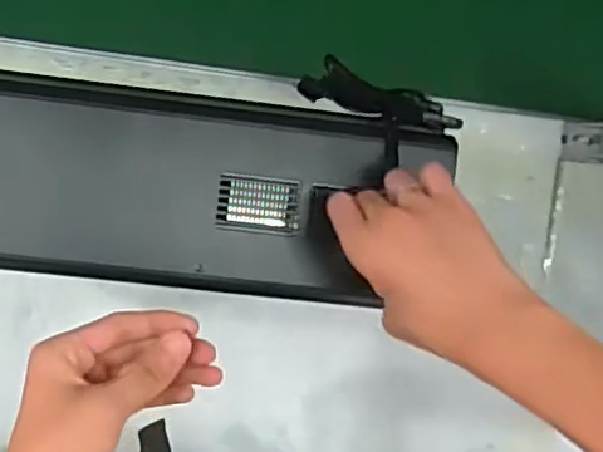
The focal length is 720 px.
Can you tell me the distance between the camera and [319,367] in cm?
72.2

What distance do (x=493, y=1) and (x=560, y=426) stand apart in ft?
1.778

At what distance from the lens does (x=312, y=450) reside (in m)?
0.737

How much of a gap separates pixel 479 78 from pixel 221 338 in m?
0.411

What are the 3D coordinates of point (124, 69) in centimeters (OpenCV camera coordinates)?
(-16.7, -14.8, 66.2)

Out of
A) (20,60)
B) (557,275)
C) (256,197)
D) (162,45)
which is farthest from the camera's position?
(162,45)

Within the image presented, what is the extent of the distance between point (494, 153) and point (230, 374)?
13.66 inches

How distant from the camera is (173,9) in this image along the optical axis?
3.992ft

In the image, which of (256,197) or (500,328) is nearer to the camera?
(500,328)

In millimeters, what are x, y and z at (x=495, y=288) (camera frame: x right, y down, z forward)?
(105, 35, 448)

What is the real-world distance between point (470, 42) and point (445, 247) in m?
0.458

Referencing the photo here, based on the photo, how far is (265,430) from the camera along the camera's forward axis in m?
0.732

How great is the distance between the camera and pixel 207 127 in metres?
0.499

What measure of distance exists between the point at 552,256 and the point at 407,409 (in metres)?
0.224

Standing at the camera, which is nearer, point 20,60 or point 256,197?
point 256,197

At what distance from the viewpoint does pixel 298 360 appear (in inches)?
28.37

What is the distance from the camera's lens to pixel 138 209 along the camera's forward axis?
0.497m

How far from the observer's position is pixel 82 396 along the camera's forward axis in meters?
0.367

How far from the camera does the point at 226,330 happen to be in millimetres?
712

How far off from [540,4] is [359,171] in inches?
16.12

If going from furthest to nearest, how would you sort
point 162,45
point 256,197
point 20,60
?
point 162,45 → point 20,60 → point 256,197

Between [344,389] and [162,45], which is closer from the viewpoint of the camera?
[344,389]

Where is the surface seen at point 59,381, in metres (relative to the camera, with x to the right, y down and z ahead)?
(-0.129, 0.083, 0.372)
